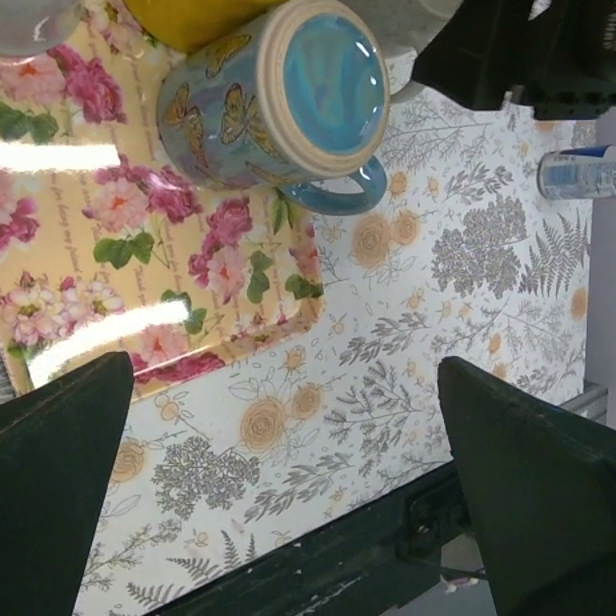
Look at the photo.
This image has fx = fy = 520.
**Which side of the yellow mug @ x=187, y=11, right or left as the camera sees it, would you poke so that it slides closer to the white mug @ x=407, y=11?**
left

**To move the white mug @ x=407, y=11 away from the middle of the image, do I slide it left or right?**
right

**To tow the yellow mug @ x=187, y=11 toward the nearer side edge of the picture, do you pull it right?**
no

